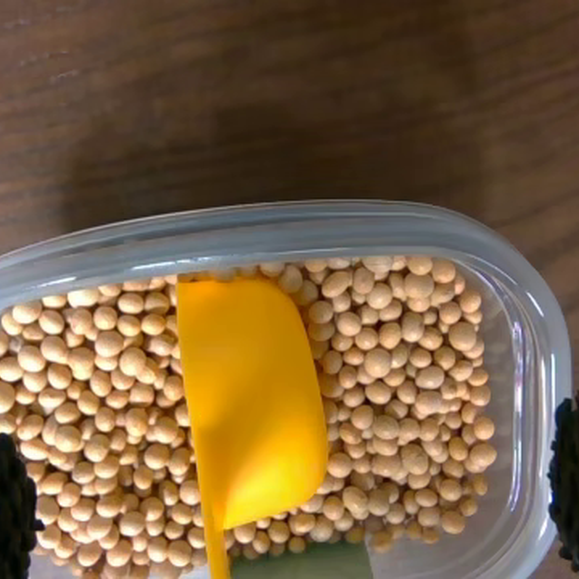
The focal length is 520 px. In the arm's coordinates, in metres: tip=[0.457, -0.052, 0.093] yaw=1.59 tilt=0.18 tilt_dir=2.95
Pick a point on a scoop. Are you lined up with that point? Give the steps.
Scoop: at (248, 362)
Spot straight below the gripper: (268, 388)
Offset right in the picture ≈ -0.005 m
Offset up in the picture ≈ 0.007 m
Picture right, in the arm's axes = (cos(yaw), sin(yaw)) = (cos(1.59), sin(1.59)) = (-0.019, 1.000)
Picture up, in the arm's axes = (-sin(yaw), cos(yaw)) = (-1.000, -0.019)
Move = offset right · picture right + offset up · picture up = -0.005 · (-0.019, 1.000) + 0.007 · (-1.000, -0.019) = (-0.007, -0.005) m
Target = tip + move = (0.457, -0.052) + (-0.007, -0.005) = (0.450, -0.057) m
Distance to move = √((-0.007)² + (-0.005)²) = 0.009 m
Lined up (within 0.02 m)? 0.009 < 0.02, so yes
